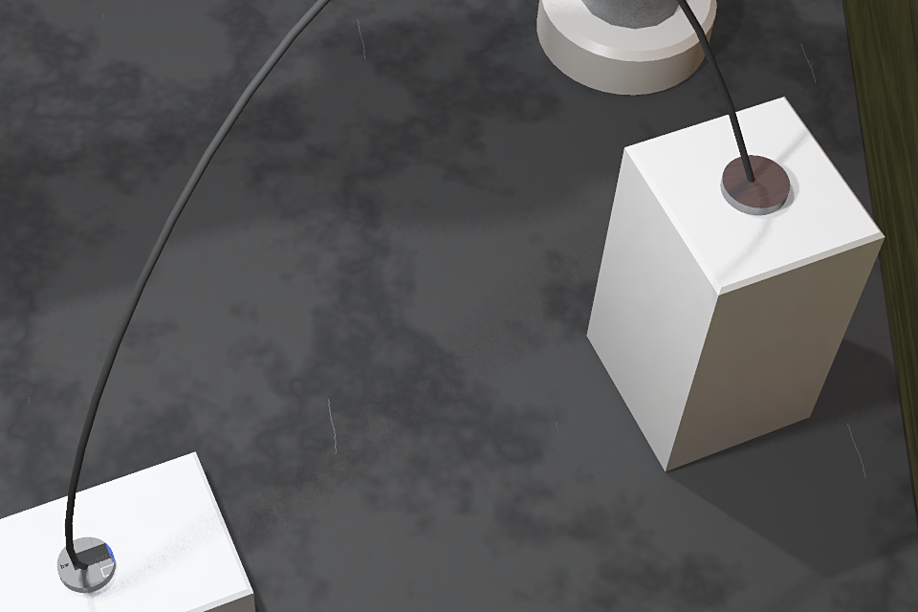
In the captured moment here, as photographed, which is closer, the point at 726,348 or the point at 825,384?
the point at 726,348

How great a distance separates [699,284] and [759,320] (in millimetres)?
38

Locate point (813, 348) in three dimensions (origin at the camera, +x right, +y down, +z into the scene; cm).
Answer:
(16.1, 1.9, 79.1)

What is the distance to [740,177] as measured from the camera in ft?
2.42

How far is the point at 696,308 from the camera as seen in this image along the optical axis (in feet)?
2.42

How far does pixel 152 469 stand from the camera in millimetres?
786

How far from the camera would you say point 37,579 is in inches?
29.63

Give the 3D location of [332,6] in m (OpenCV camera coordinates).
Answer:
(-0.073, -0.172, 0.998)

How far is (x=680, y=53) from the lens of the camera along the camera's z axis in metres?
0.95

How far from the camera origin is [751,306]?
73.2cm

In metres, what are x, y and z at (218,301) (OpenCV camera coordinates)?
(-0.121, -0.002, 0.876)

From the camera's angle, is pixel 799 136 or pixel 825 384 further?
pixel 825 384

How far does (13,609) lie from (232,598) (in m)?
0.09

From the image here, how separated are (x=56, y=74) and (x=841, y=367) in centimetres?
45.0

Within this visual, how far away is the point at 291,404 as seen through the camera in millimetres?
844

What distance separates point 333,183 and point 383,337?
0.10 meters

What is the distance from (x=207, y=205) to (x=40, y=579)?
238 millimetres

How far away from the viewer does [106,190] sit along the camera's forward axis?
35.94 inches

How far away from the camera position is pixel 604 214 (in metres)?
0.92

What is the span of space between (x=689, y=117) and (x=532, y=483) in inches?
9.90

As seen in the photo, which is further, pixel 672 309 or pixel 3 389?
pixel 3 389
